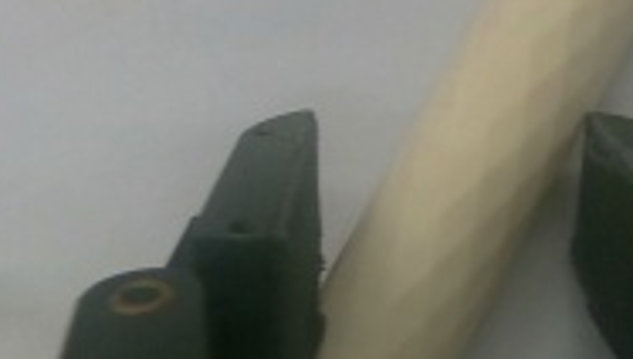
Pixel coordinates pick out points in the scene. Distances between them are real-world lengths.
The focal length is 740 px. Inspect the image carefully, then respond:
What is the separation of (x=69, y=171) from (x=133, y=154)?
1.1cm

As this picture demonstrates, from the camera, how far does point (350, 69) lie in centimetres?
12.4

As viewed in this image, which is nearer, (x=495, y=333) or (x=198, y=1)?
(x=495, y=333)

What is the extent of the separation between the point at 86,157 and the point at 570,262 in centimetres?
8.1

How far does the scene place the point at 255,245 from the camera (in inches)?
2.92

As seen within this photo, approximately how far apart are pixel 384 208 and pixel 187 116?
0.05 meters

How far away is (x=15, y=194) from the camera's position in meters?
0.13

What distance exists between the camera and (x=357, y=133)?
0.392ft

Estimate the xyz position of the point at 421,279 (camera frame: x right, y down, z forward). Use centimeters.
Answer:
(1.3, 1.2, 8.9)

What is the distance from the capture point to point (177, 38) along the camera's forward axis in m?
0.13

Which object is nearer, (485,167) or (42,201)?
(485,167)

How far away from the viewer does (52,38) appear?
0.14m

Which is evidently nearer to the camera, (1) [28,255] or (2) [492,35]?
(2) [492,35]

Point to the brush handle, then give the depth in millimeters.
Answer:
(495, 160), 90 millimeters

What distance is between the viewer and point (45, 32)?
0.461 ft

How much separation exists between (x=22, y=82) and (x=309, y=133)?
0.07 meters

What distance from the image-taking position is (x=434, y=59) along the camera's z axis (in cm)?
12.1

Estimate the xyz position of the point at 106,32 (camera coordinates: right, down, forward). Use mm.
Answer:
(-37, -27, 137)
